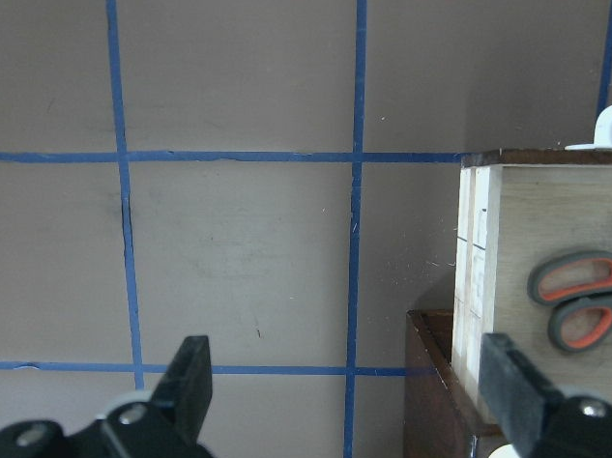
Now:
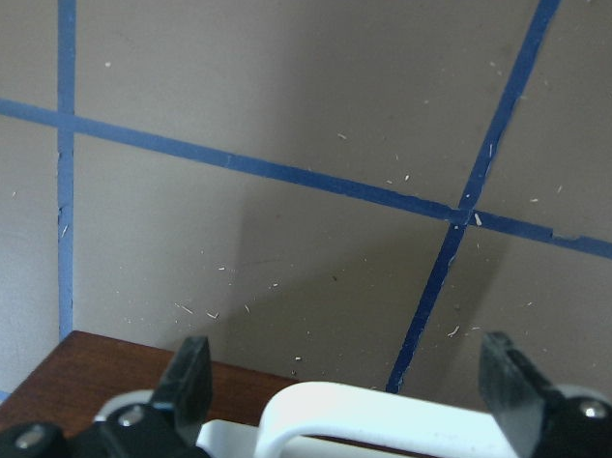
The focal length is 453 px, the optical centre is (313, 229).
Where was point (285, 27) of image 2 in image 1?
[478, 77]
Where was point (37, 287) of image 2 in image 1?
[334, 273]
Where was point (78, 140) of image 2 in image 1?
[364, 166]
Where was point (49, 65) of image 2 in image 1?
[348, 126]
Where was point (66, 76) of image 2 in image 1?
[358, 131]
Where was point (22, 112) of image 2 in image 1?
[331, 157]
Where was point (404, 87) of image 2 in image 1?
[547, 93]
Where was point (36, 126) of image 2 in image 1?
[339, 164]
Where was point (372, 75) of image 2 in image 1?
[529, 91]
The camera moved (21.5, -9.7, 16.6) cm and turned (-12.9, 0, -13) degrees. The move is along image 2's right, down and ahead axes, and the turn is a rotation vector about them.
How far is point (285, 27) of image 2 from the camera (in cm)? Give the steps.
Same point in image 1: (478, 77)
Lens distortion: small
Corrected for the turn = (478, 77) rotated by (12.9, 0, 13) degrees = (540, 1)
Parallax in x = 540 − 285 = 255 px
Pixels from centre = 540 − 313 = 227 px
Depth = (focal length × move right − pixels from centre × move ahead) / parallax = (453 × 21.5 − 227 × 16.6) / 255 = (9739.5 − 3768.2) / 255 = 5971.3 / 255 = 23.4 cm
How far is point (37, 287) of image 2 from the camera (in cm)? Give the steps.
Same point in image 1: (334, 273)
Lens distortion: small
Corrected for the turn = (334, 273) rotated by (12.9, 0, 13) degrees = (335, 175)
Parallax in x = 335 − 37 = 298 px
Pixels from centre = 335 − 313 = 22 px
Depth = (focal length × move right − pixels from centre × move ahead) / parallax = (453 × 21.5 − 22 × 16.6) / 298 = (9739.5 − 365.2) / 298 = 9374.3 / 298 = 31.5 cm
